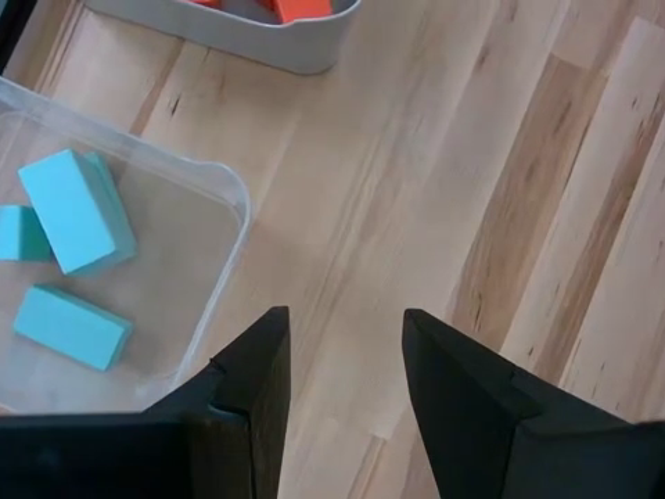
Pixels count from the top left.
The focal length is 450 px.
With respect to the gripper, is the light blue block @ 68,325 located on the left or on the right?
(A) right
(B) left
(B)
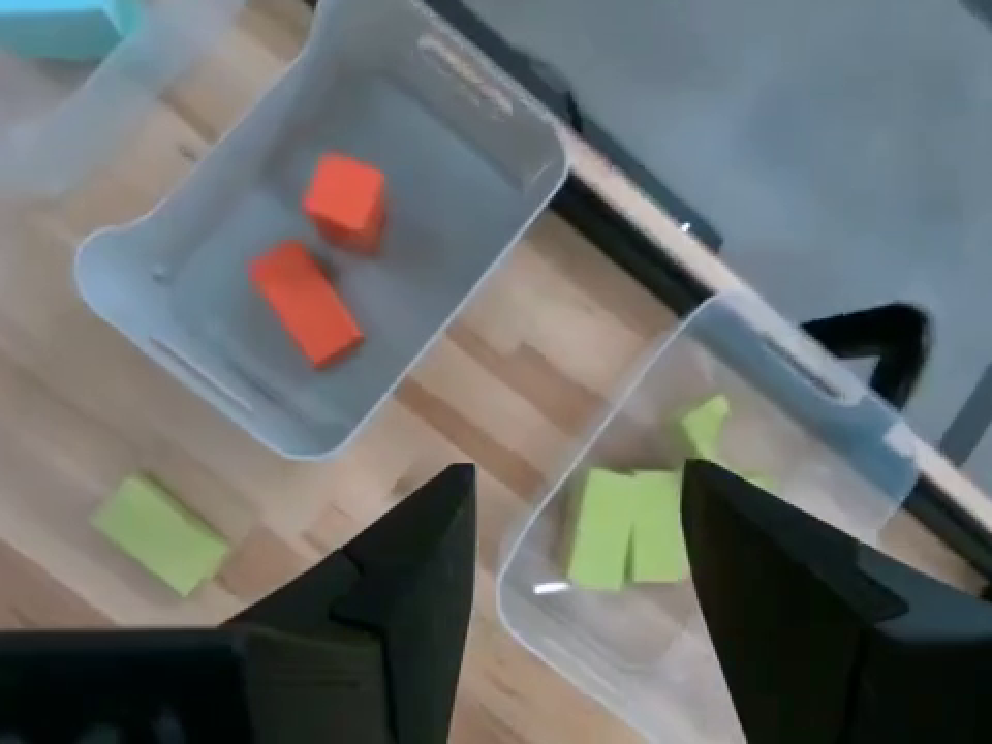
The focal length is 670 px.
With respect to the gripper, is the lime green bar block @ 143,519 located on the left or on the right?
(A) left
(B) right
(A)
